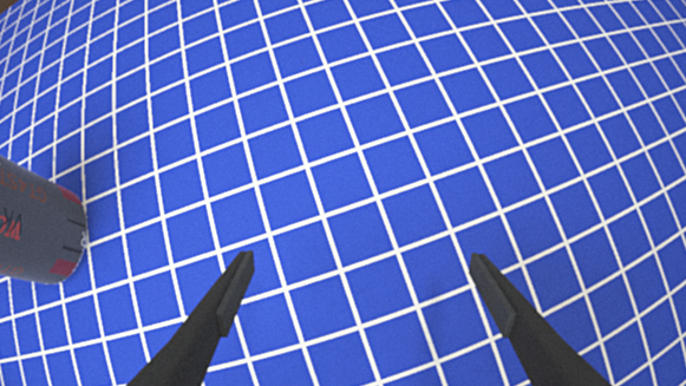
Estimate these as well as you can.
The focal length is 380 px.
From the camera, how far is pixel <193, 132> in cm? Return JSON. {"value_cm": 22.3}
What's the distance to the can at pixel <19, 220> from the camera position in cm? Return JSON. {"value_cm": 14.7}
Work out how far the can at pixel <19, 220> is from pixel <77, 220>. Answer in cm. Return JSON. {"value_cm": 4.9}
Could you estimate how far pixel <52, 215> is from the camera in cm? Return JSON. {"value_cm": 17.4}
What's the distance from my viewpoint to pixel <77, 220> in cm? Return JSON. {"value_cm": 19.7}
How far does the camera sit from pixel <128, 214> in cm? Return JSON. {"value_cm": 21.0}
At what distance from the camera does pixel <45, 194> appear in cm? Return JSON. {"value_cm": 17.2}
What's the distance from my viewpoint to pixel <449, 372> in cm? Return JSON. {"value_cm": 17.1}
